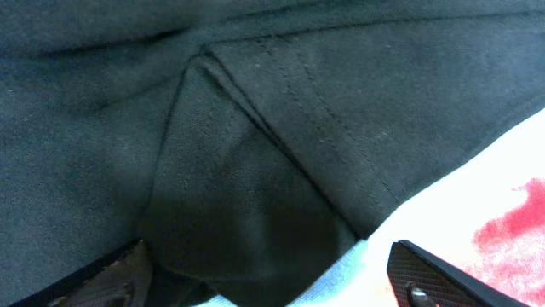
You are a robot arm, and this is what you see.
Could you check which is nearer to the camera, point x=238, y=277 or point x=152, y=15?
point x=152, y=15
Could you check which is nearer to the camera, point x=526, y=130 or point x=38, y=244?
point x=38, y=244
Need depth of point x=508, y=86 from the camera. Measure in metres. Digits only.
0.102
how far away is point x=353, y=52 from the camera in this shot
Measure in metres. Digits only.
0.097
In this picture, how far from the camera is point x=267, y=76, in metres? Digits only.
0.091
